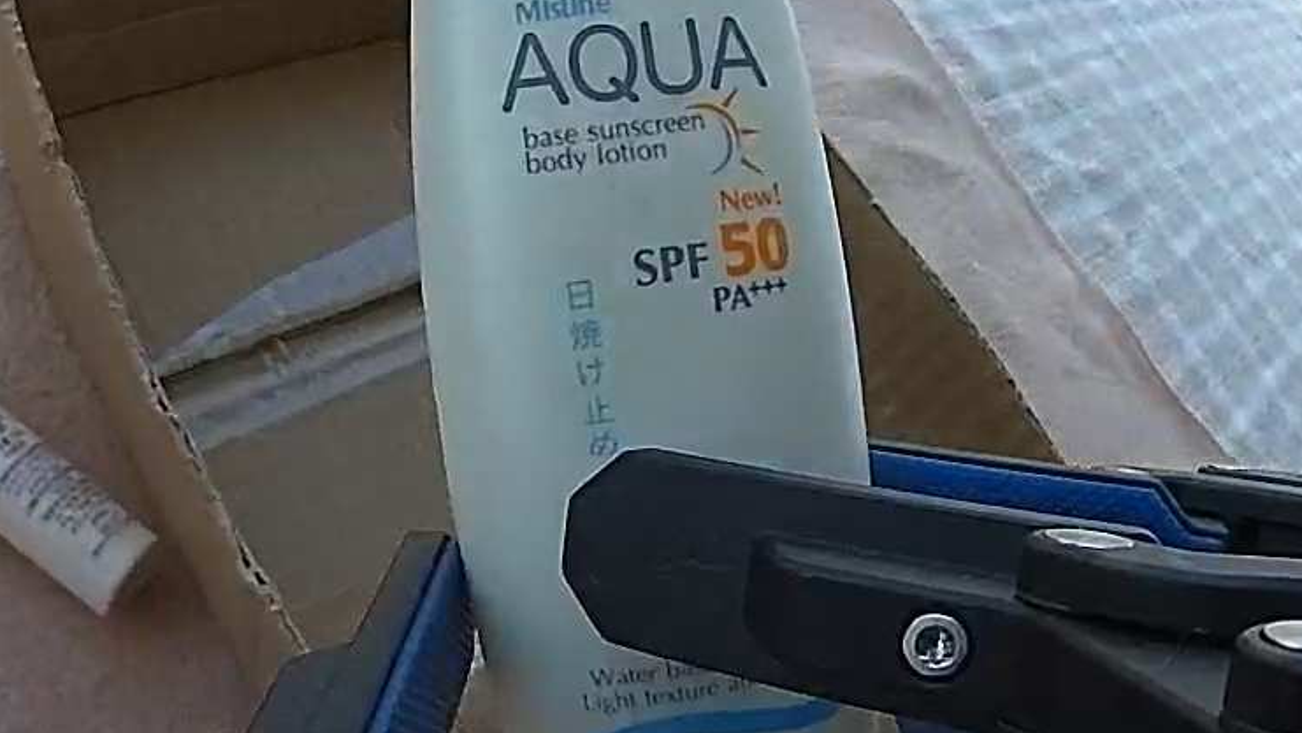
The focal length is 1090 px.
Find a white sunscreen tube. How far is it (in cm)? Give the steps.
Location: (638, 206)
Edge pixels: (437, 421), (860, 374)
Span in the image = √((860 − 437)² + (421 − 374)²) = 426 px
Physical span ≈ 4.5 cm
Depth = focal length × physical span / span in the image = 1090 × 4.5 / 426 = 11.5 cm
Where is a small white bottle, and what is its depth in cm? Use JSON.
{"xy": [14, 478], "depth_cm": 17.8}
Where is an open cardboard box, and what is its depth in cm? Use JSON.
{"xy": [41, 136], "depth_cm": 16.9}
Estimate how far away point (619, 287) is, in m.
0.106
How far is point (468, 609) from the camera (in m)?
0.112
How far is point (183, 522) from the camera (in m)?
0.178
